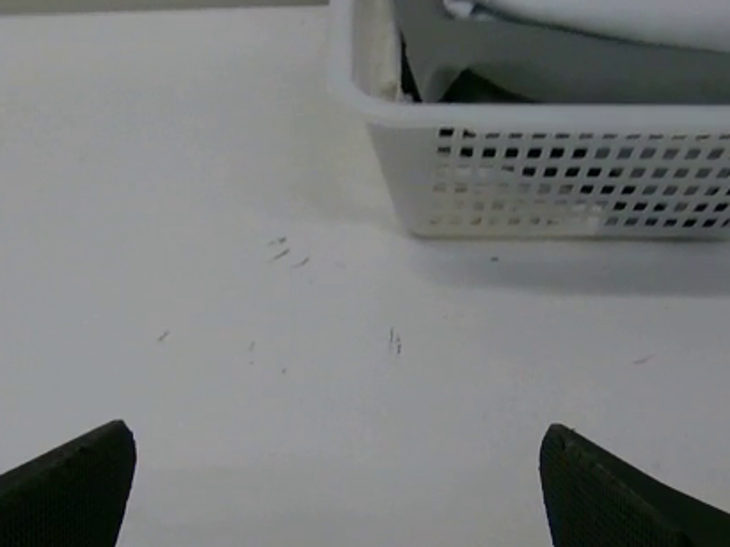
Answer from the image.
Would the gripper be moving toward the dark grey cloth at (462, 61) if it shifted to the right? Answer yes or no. yes
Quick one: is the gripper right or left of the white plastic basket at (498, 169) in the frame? left
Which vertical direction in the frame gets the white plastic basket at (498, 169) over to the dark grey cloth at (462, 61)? up
